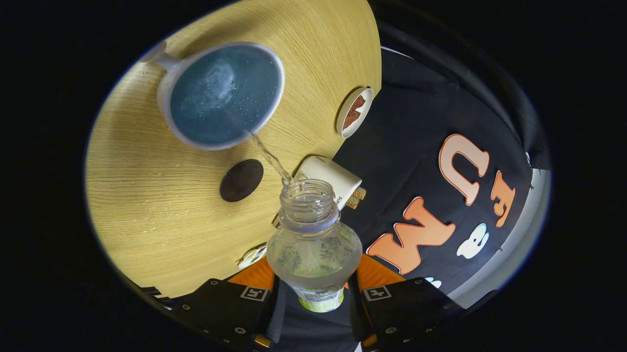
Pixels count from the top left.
**Question:** How far from the camera would you say the small round dish at (353, 112) is in inches? Round it.
**Answer:** 18 inches

**Question:** When you look at this photo, can you tell me which of the two, pixel (304, 289) or the dark round coaster at (241, 180), is positioned farther away from the camera that took it?
**Answer:** the dark round coaster at (241, 180)

**Question:** Tell me the distance between the cup at (221, 95) and the small round dish at (353, 112). Report lengths in inches. Round it.
**Answer:** 18 inches

